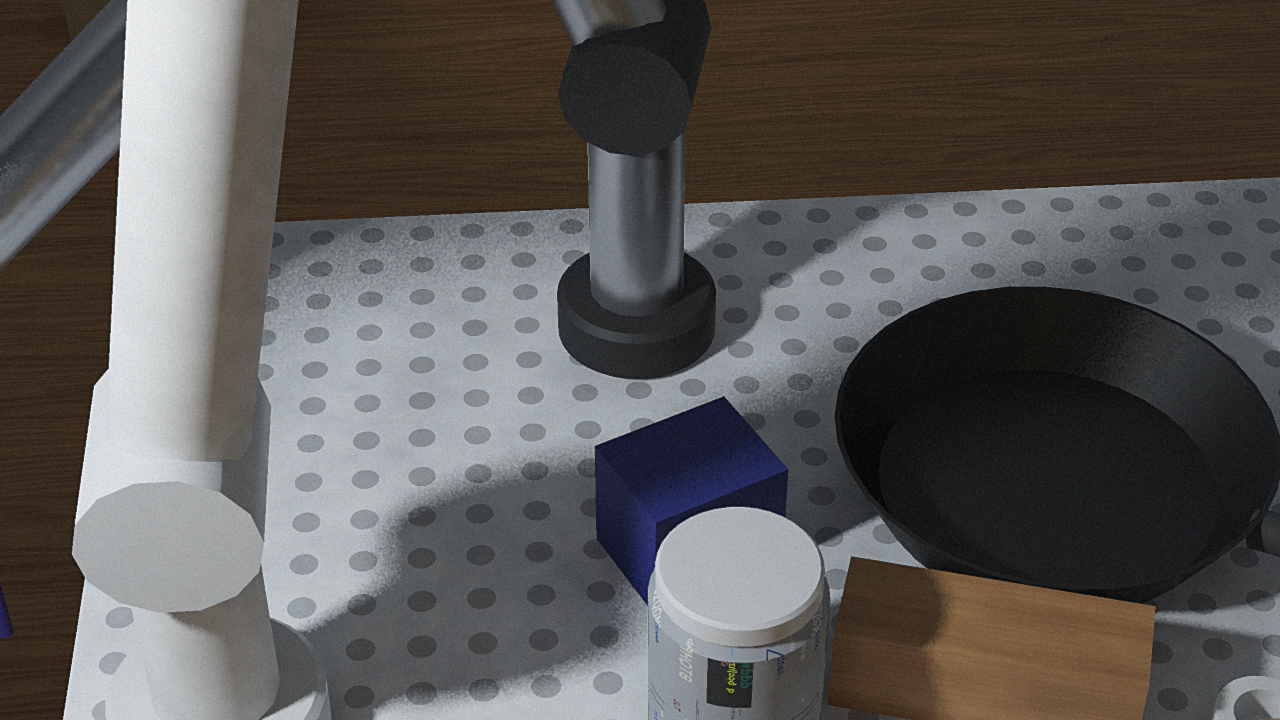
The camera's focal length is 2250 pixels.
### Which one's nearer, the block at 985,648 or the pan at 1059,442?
block

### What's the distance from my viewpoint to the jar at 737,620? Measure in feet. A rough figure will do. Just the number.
3

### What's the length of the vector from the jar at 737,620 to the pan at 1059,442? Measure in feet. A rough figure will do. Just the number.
1

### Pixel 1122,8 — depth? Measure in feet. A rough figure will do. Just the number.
10

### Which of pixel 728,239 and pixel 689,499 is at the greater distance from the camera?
pixel 728,239

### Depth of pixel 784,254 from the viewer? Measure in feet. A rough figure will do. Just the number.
5

